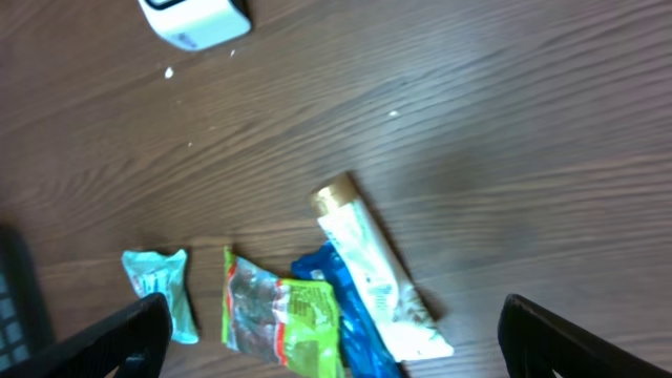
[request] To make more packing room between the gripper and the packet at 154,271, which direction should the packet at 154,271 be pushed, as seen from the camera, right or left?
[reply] Left
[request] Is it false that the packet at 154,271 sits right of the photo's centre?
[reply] Yes
